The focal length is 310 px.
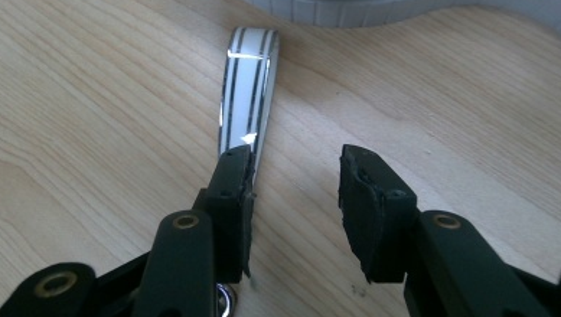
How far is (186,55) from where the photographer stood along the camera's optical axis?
0.143 meters

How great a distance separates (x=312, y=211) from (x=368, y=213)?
0.051 meters

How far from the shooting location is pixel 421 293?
70 millimetres

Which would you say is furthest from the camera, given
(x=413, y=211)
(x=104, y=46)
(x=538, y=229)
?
(x=104, y=46)

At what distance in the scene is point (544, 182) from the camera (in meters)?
0.124

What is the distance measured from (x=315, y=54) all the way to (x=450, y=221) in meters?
0.093

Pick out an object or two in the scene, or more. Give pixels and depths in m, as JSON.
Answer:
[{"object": "metal strap", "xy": [248, 90], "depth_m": 0.118}]

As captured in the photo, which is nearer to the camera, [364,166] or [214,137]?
[364,166]

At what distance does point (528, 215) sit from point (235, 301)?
11.8 centimetres

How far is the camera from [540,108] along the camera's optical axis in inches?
5.04

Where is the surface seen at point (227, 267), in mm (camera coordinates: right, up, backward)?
(-13, -26, -76)

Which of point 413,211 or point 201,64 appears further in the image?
point 201,64

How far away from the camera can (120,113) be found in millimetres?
141

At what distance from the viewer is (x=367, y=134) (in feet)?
0.433

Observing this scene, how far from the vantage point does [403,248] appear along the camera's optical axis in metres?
0.076

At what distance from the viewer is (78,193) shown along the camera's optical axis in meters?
0.137

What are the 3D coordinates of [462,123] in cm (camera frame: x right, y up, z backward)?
(7.4, 1.5, -13.0)

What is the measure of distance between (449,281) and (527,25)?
0.133 m
